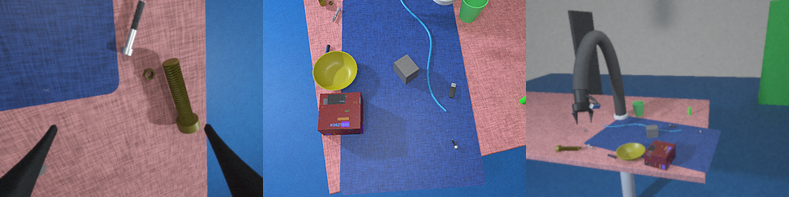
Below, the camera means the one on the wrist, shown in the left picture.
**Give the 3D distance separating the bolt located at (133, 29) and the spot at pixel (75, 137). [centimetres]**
approx 14.4 centimetres

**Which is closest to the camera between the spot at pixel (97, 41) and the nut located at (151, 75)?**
The closer one is the spot at pixel (97, 41).

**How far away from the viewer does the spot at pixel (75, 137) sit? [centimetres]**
20.0 centimetres, roughly.

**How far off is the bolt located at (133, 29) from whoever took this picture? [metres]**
0.165 metres or so.

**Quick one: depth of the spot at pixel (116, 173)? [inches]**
Somewhere near 9.5 inches.

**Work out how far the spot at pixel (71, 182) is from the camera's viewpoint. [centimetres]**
Somewhere near 22.3 centimetres.

